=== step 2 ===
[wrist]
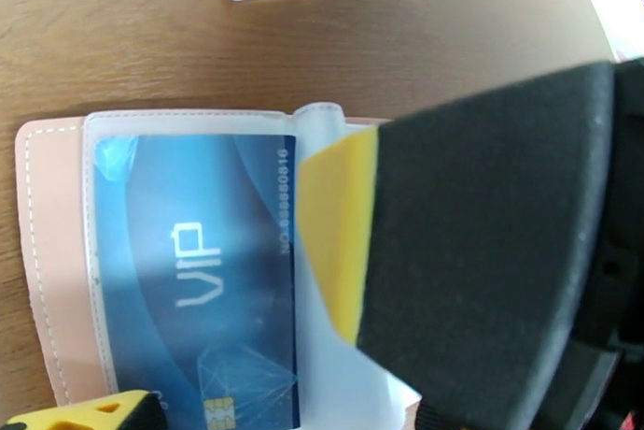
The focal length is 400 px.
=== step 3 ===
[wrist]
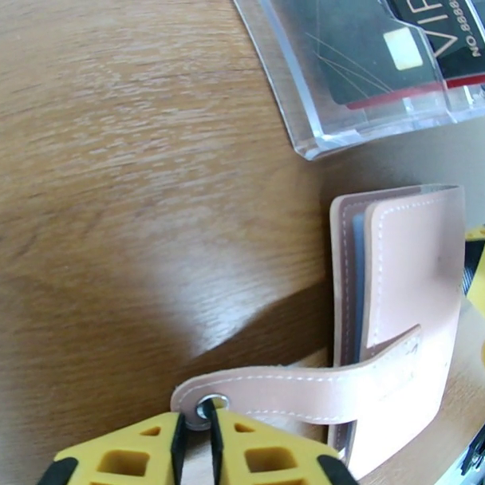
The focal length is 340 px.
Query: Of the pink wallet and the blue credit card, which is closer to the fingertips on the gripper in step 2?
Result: the blue credit card
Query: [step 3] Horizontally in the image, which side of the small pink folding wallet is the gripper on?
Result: left
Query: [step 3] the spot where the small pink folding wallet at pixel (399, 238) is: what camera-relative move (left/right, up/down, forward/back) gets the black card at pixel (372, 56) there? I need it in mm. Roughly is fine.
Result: 12 mm to the right, then 47 mm down, then 16 mm forward
